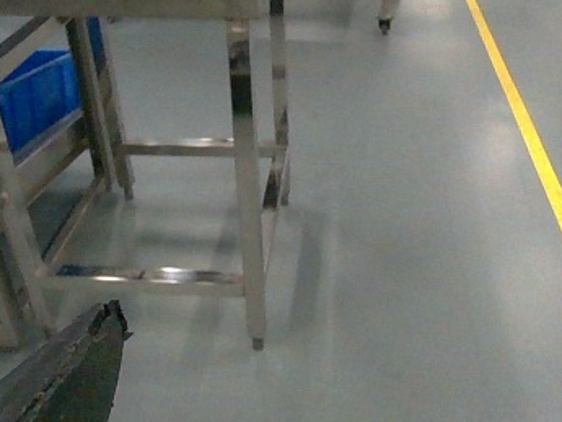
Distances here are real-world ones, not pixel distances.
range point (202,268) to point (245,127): 2.2 feet
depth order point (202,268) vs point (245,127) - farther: point (202,268)
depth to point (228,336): 4.9 feet
